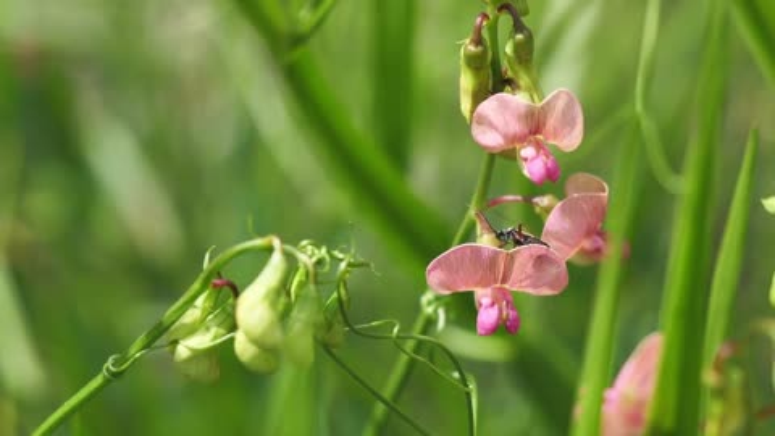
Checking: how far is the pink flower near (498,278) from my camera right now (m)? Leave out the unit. 0.292
